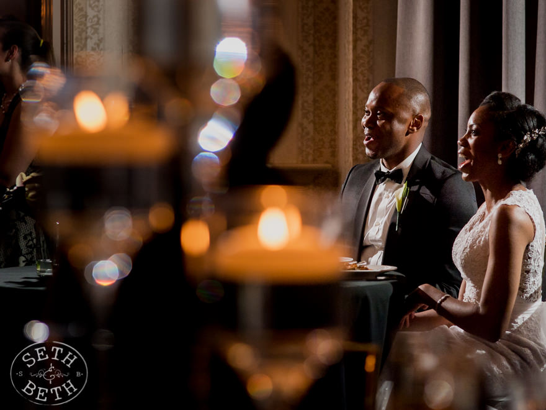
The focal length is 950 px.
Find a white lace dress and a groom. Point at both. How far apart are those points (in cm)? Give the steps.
White lace dress: pixel (529, 313), depth ≈ 280.9 cm
Groom: pixel (423, 199), depth ≈ 354.9 cm
Difference across the image ≈ 41.2 cm
Depth difference = 354.9 - 280.9 = 74.0 cm
Total distance = √(difference across the image² + depth difference²) = √(41.2² + 74.0²) = 84.7 cm
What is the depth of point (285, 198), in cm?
119.5
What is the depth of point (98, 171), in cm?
118.7
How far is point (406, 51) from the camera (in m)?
4.626
